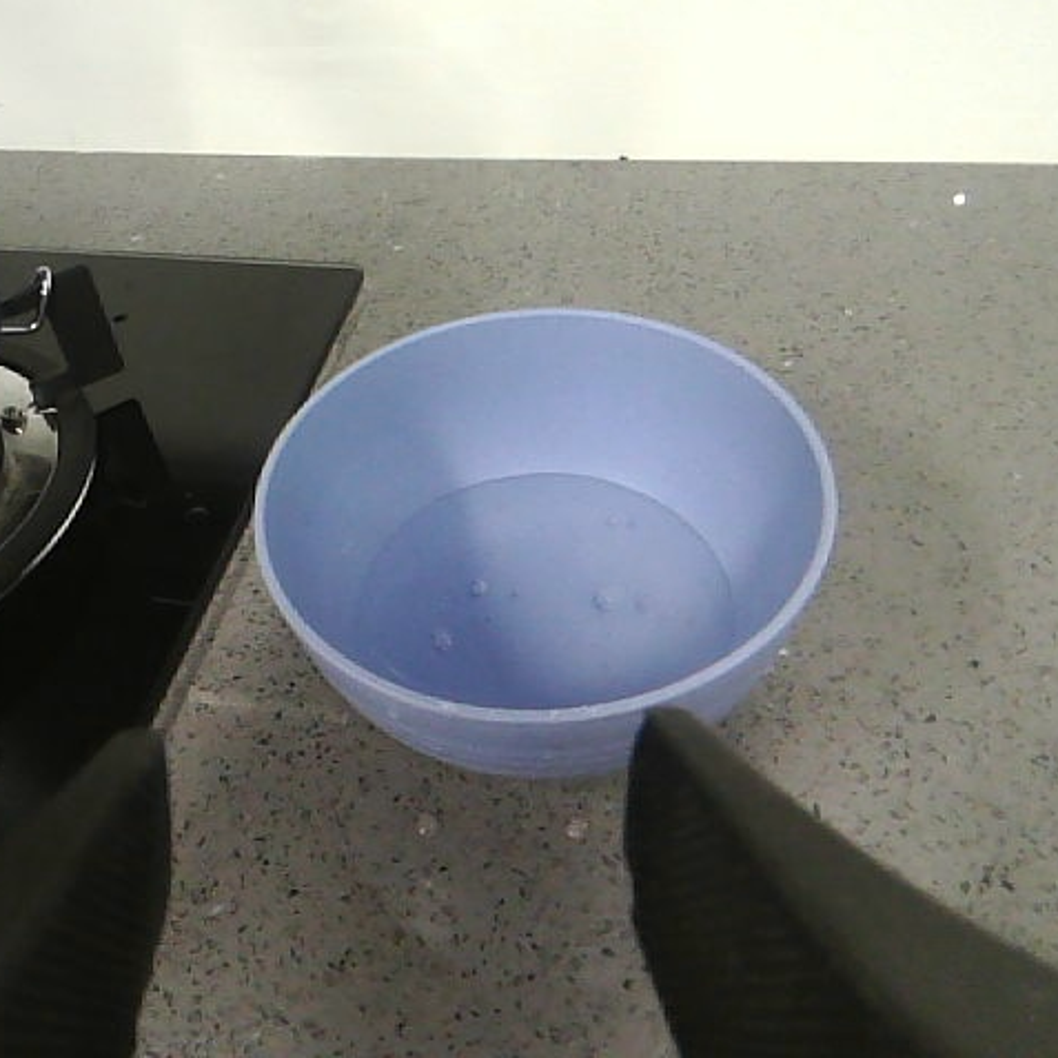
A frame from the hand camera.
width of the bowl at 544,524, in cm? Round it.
14
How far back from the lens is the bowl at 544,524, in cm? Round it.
35
